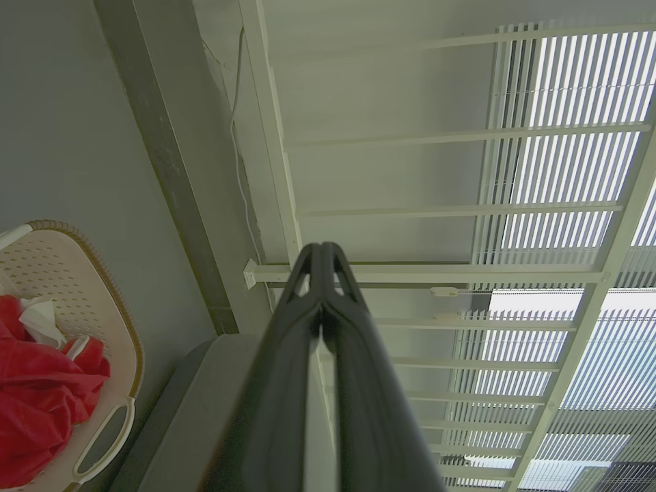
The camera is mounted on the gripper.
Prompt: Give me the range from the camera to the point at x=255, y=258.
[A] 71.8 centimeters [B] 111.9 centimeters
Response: B

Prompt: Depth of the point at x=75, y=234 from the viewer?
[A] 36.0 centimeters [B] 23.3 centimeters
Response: A

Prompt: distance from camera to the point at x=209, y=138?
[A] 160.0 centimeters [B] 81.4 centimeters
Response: B

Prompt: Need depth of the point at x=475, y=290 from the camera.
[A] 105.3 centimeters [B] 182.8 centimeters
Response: A

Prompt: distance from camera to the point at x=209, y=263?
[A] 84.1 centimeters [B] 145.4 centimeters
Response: A

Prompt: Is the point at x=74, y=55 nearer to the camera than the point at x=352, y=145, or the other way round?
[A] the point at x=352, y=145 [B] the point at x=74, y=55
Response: B

